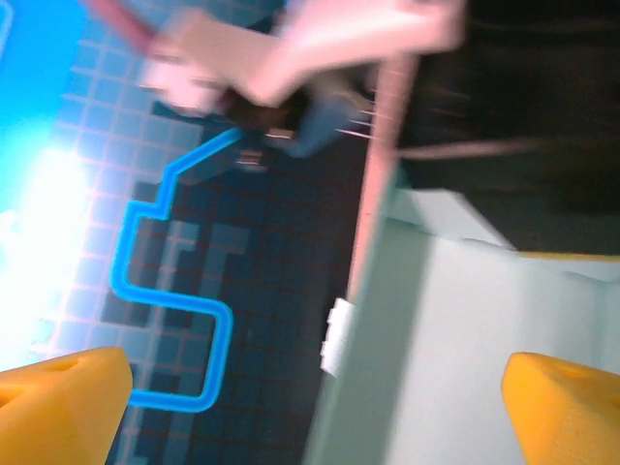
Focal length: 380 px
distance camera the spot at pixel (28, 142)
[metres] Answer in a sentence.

Measured from the camera, the spot at pixel (28, 142) is 0.447 m away.

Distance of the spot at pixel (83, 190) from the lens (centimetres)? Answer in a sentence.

Seen from the camera, the spot at pixel (83, 190) lies at a depth of 45.7 cm.

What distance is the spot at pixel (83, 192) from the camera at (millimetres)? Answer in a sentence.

The estimated depth of the spot at pixel (83, 192) from the camera is 457 mm.

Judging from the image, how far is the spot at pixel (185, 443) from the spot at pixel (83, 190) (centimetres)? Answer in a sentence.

In the real scene, the spot at pixel (185, 443) and the spot at pixel (83, 190) are separated by 32.7 cm, point to point.

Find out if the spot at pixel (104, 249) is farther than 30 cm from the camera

yep

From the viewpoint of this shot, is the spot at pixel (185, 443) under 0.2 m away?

nope

